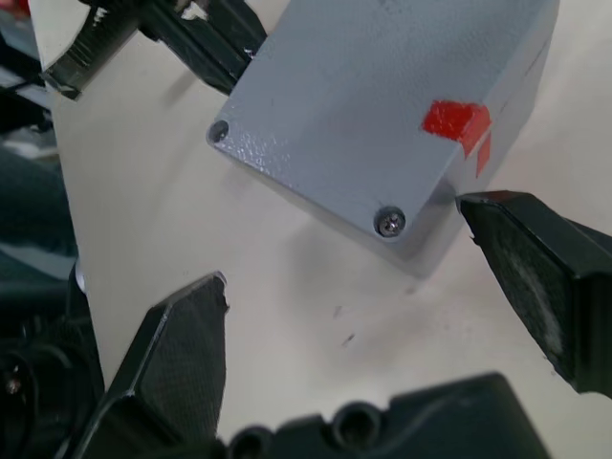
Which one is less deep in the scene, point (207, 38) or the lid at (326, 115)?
The closer one is the lid at (326, 115).
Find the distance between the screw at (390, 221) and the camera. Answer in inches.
Depth: 3.4 inches.
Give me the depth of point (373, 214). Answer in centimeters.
I'd estimate 8.9 centimeters.
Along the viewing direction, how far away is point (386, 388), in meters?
Approximately 0.128 meters.
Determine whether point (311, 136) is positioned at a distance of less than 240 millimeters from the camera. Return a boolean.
true
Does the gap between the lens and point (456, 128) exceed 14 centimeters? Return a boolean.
false
